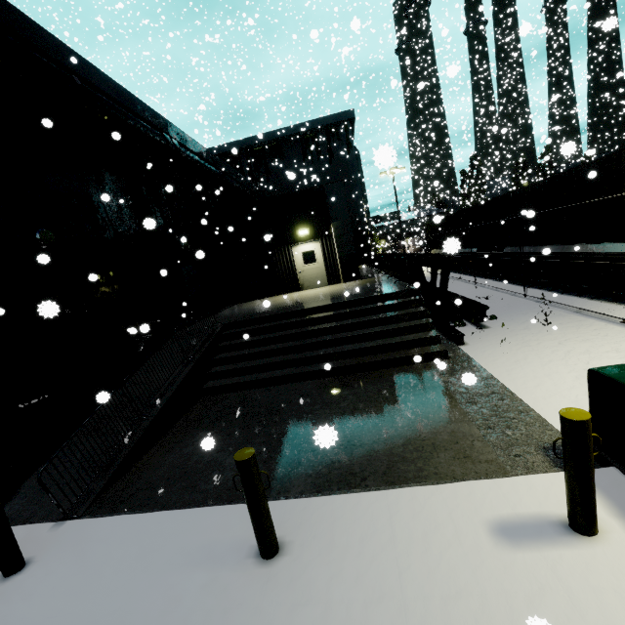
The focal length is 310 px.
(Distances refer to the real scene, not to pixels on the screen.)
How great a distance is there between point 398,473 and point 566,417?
7.22 feet

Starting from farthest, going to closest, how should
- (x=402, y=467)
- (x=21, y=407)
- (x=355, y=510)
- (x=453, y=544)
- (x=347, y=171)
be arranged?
(x=347, y=171) > (x=21, y=407) > (x=402, y=467) > (x=355, y=510) > (x=453, y=544)

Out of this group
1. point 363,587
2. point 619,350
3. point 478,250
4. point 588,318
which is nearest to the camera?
point 363,587

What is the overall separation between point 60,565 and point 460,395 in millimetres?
6289

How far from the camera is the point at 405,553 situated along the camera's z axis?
9.89ft

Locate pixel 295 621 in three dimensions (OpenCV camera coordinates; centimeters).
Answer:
(-14, 259, 262)

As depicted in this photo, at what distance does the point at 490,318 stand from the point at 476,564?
8.77 m

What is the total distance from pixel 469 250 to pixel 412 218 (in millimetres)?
56407

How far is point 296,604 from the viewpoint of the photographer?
275 centimetres

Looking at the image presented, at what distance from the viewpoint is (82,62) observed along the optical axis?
32.3 feet

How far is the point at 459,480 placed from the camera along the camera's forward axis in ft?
12.6

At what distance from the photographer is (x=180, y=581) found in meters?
3.20

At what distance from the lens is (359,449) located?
484 cm

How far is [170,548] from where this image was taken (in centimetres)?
365

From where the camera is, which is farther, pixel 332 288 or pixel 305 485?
pixel 332 288

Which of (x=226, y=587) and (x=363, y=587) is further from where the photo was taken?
(x=226, y=587)

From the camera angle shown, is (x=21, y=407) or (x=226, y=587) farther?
(x=21, y=407)

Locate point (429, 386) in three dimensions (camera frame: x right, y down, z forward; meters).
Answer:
(2.40, 1.52, 6.43)

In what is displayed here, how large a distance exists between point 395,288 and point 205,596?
362 inches

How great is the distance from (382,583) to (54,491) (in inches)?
218

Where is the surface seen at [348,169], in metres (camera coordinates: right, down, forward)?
(3.45, -13.83, 30.22)

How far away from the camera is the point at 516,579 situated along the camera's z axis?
260 centimetres

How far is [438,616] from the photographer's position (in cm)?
246
